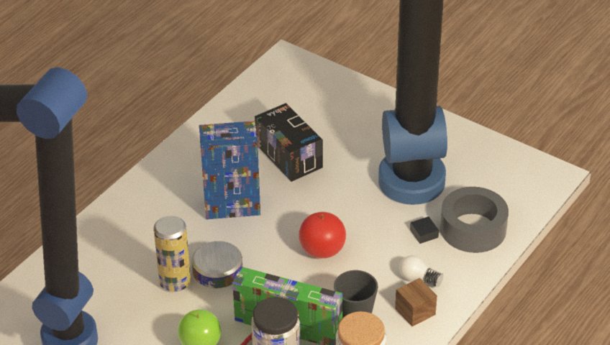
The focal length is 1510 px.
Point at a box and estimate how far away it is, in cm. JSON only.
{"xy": [306, 298], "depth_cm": 238.0}
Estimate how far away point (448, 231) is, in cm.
258.0
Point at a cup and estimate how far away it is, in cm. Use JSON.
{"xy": [357, 291], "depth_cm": 247.1}
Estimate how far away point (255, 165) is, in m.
2.571
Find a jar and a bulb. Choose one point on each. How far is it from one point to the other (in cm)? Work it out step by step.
Jar: pixel (275, 323), depth ≈ 231.9 cm
Bulb: pixel (419, 269), depth ≈ 250.6 cm
Difference across the image ≈ 24.6 cm
Depth difference = 250.6 − 231.9 = 18.7 cm
Straight-line distance = √(difference across the image² + depth difference²) = √(24.6² + 18.7²) = 30.9 cm
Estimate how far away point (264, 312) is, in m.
2.335
